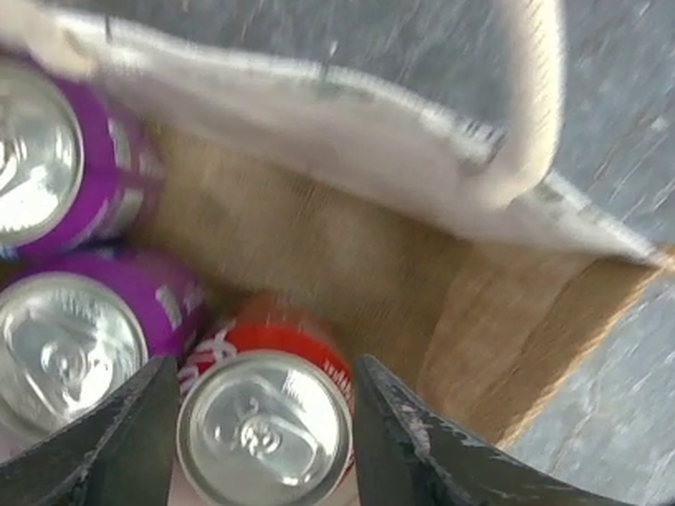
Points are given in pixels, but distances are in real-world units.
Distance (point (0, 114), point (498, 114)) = 8.5 in
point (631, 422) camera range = 12.7 in
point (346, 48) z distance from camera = 11.9 in
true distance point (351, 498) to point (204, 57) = 6.0 in
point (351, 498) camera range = 8.7 in
